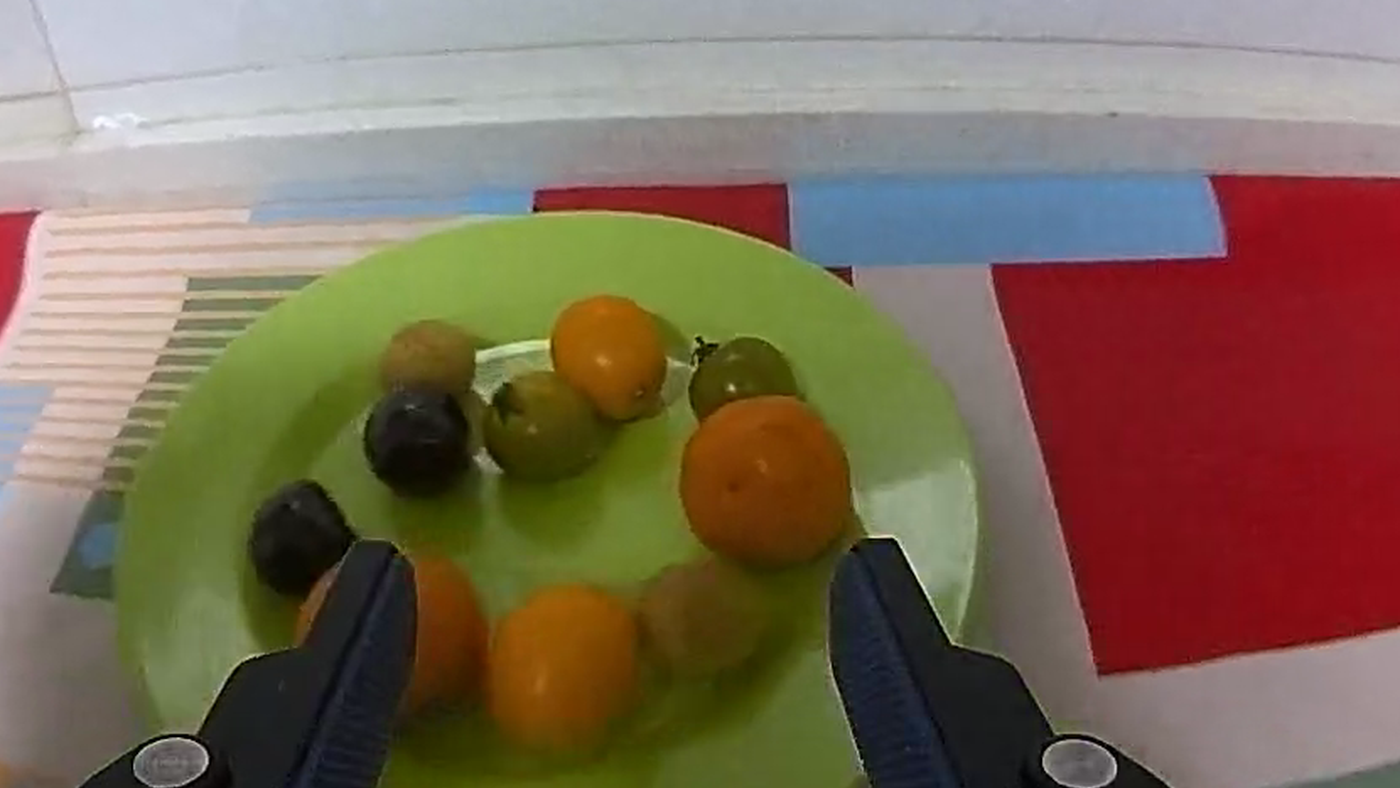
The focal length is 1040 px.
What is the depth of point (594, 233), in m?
0.329
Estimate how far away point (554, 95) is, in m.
0.353
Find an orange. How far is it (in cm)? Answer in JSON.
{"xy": [761, 468], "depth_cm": 22.8}
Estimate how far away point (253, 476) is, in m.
0.268
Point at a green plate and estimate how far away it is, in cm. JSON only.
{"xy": [714, 773], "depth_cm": 19.6}
